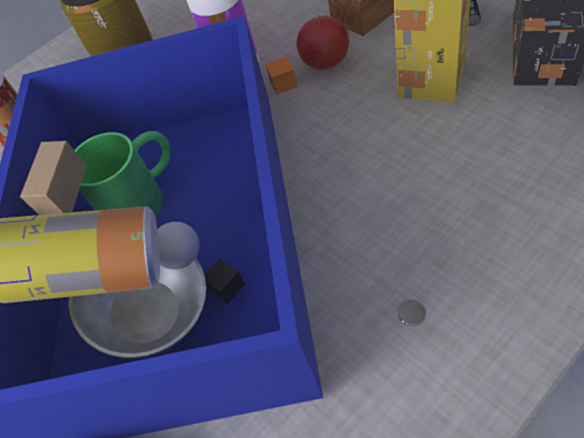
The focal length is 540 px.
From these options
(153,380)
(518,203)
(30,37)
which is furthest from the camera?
(30,37)

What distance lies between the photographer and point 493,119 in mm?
592

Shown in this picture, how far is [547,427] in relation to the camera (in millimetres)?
1157

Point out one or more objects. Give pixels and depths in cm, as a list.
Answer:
- box (54, 179): 48.4 cm
- jar (101, 7): 65.2 cm

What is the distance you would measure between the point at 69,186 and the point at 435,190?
359mm

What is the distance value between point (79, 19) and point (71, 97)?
0.115m

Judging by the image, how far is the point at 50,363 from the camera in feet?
1.682

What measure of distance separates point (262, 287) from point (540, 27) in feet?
1.255

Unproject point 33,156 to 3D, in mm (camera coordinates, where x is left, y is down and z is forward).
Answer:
(273, -66, 563)

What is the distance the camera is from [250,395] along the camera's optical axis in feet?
1.398

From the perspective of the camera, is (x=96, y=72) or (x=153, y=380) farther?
(x=96, y=72)

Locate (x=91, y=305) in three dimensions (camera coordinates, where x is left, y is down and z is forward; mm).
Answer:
(185, 80, 496)

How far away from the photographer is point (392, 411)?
44.0cm

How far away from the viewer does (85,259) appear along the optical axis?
39.7cm

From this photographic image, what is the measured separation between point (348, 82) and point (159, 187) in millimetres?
263

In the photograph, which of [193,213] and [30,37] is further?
[30,37]

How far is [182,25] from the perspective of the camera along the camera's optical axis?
80.7cm

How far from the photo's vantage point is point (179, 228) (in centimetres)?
47.1
